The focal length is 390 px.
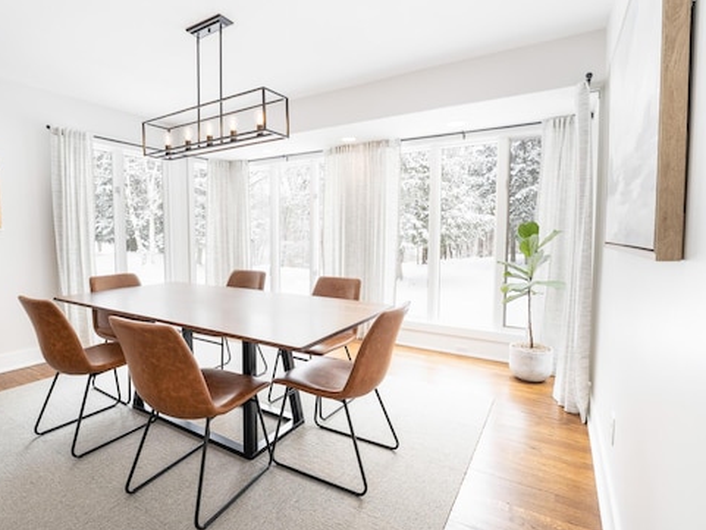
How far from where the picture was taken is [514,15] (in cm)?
258

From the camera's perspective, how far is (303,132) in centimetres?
393

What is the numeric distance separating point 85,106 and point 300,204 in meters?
2.63

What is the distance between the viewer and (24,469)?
6.15 ft

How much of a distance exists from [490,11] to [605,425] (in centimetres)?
244

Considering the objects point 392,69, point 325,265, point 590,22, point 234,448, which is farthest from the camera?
point 325,265

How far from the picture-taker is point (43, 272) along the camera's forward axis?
11.4 feet

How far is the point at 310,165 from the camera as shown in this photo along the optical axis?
4.99 m

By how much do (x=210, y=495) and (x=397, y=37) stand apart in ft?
9.92

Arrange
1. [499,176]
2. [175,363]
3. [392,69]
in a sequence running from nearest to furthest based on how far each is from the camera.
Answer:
1. [175,363]
2. [392,69]
3. [499,176]

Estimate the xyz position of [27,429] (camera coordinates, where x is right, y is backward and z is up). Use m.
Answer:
(-2.06, -2.25, -1.04)

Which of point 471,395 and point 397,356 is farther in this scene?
point 397,356

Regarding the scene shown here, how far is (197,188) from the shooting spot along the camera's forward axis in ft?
16.7

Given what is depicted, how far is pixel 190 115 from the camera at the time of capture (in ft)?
14.1

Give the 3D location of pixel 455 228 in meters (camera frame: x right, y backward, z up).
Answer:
(1.04, -4.24, 0.39)

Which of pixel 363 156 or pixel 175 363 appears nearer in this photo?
pixel 175 363

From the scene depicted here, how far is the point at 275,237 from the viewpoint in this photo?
5.35m

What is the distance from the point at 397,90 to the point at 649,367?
2839 mm

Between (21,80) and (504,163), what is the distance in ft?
14.9

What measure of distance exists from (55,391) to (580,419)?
3.79 metres

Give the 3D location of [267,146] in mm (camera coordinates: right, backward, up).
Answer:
(-1007, -4400, 1376)

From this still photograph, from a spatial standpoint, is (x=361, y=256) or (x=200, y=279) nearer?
(x=361, y=256)

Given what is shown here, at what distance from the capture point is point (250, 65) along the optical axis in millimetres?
3104
